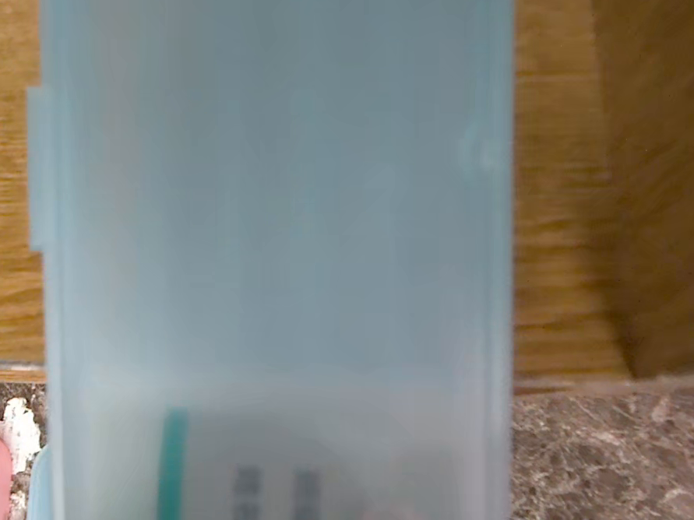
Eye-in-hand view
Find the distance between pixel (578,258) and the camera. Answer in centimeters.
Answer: 10.9 centimeters
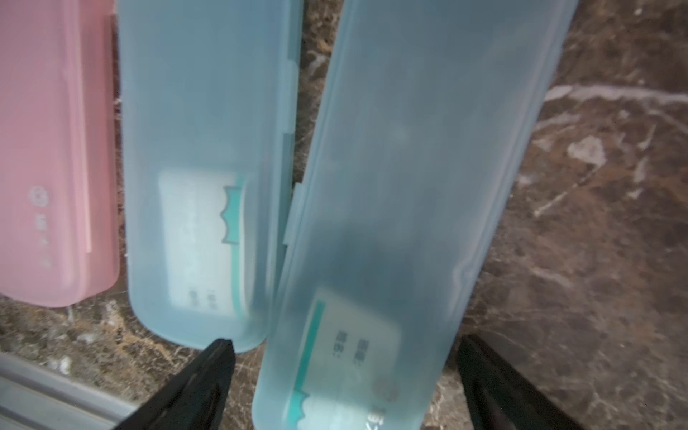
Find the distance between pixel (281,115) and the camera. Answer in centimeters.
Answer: 9.3 centimeters
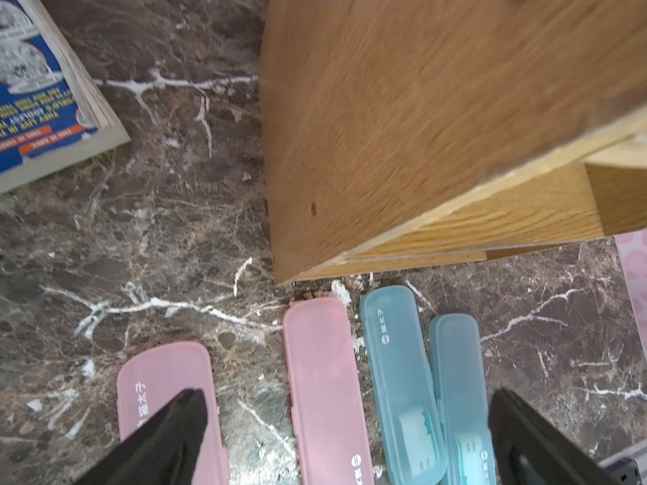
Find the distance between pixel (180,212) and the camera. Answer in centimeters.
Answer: 33.4 centimeters
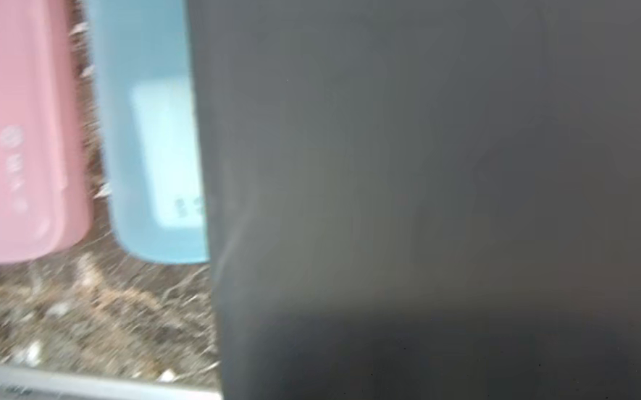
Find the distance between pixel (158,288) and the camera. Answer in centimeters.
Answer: 27.6 centimeters
